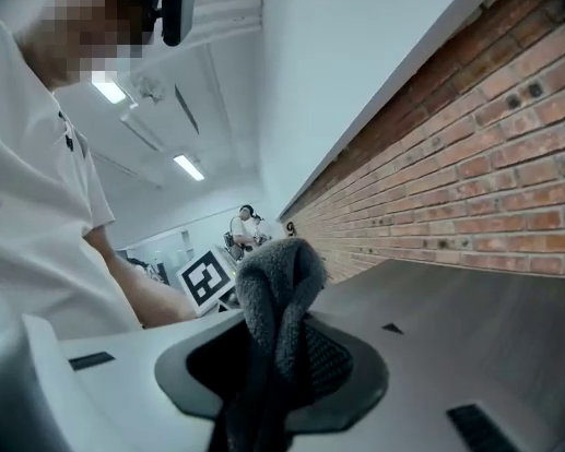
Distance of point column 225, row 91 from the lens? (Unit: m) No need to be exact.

Roughly 1.84 metres from the viewpoint.

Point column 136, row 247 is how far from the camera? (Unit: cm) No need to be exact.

Around 377 centimetres.

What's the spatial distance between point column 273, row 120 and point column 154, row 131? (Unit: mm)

I get 1615 millimetres.

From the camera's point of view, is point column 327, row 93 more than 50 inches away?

No.

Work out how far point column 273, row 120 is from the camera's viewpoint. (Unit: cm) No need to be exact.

The depth is 169 centimetres.

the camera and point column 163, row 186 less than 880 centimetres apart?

Yes.

